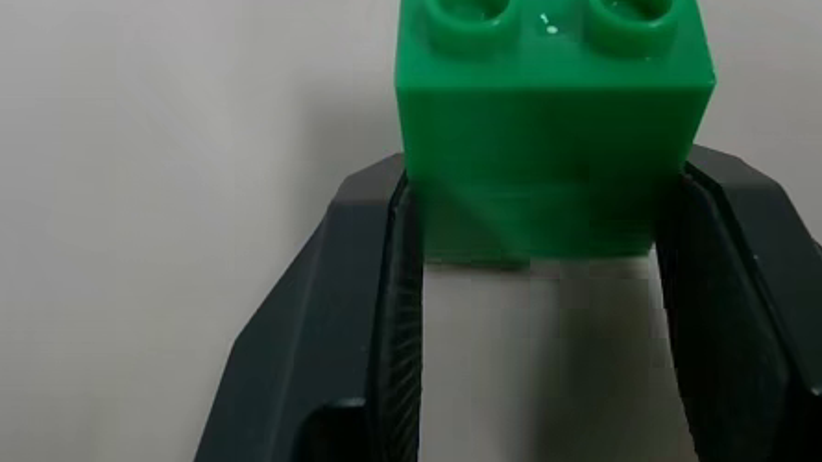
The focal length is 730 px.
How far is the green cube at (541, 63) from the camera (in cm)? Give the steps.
Actual span: about 3.3 cm
Edges: (393, 69), (709, 58)
Apparent span = sqrt((709 - 393)^2 + (69 - 58)^2) = 316 px
Distance from the camera = focal length * actual span / apparent span = 730 * 3.3 / 316 = 7.6 cm
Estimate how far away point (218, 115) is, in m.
0.124
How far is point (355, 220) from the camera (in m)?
0.078
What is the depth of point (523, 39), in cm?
8.0
